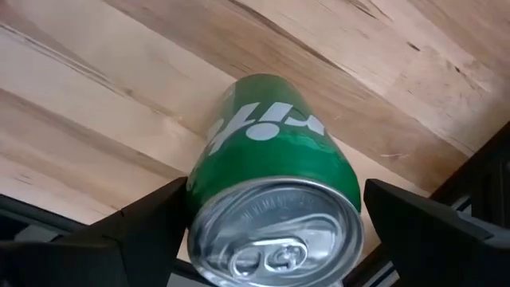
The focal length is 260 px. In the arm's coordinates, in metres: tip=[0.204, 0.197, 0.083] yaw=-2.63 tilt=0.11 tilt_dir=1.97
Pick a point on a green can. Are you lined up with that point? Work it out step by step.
Green can: at (274, 198)
Where the gripper would land: (285, 186)
Gap right in the picture ≈ -0.005 m
Gap up in the picture ≈ 0.018 m (measured in the arm's xy plane; from this camera angle, the point appears below the landing spot)
Picture right, in the arm's axes = (cos(yaw), sin(yaw)) = (cos(-2.63), sin(-2.63)) = (-0.872, -0.490)
Picture up, in the arm's axes = (-sin(yaw), cos(yaw)) = (0.490, -0.872)
Move = gap right × picture right + gap up × picture up = -0.005 × (-0.872, -0.490) + 0.018 × (0.490, -0.872) = (0.013, -0.013) m
New position = tip + move = (0.204, 0.197) + (0.013, -0.013) = (0.217, 0.184) m
Distance to move = √(0.013² + (-0.013)²) = 0.018 m
Lined up (within 0.02 m)? 0.018 < 0.02, so yes
